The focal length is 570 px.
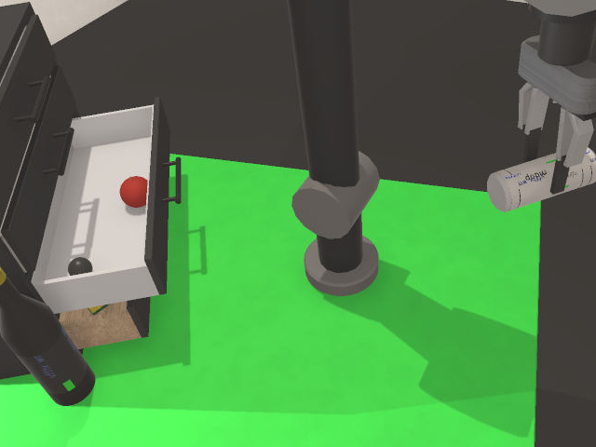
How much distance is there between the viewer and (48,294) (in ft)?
2.961

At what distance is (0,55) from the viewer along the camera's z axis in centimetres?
91.7

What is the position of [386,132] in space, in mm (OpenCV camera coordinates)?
(396, -409, 2562)

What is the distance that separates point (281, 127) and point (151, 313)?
1734 millimetres

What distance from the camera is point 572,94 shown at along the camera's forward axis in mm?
606

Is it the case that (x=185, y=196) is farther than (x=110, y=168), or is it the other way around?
(x=185, y=196)

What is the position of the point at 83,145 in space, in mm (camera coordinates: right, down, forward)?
(-479, -173, 1263)

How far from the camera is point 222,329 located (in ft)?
3.371

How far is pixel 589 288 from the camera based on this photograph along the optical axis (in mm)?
1857

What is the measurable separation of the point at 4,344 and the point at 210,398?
0.352 metres

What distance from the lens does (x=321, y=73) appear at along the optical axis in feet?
2.495

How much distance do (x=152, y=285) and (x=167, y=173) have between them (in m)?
0.298

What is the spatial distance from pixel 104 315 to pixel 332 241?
16.14 inches

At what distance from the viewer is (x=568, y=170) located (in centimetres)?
69.7

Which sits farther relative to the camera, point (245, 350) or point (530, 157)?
point (245, 350)

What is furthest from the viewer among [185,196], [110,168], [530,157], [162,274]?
[185,196]

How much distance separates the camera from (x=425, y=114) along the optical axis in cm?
263.3
